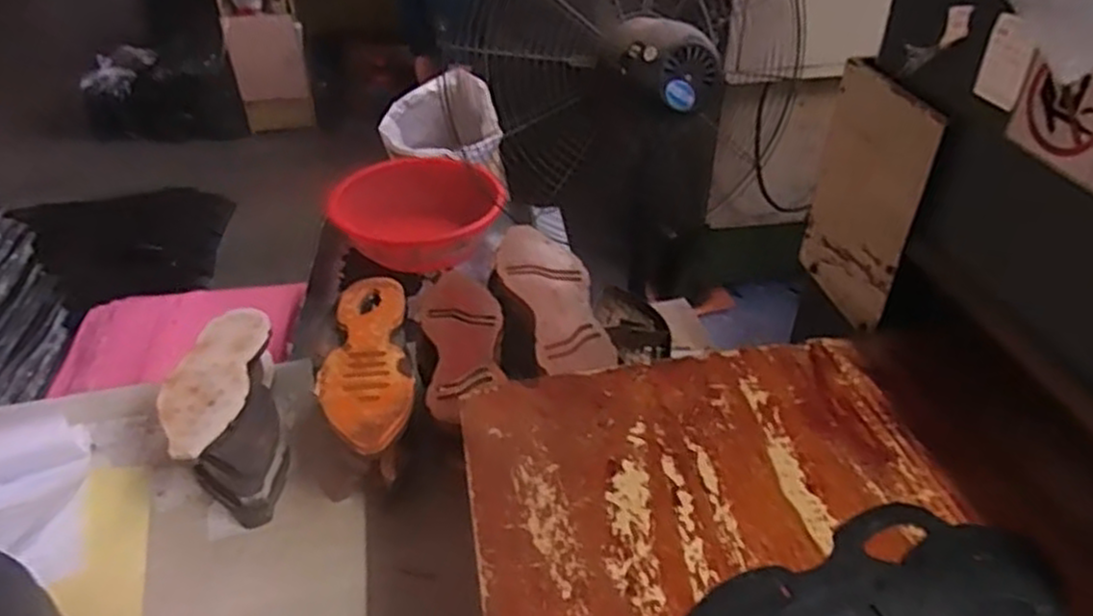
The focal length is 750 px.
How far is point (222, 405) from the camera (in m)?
0.82
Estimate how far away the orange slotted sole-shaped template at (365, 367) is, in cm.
85.2
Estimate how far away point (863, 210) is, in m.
0.80
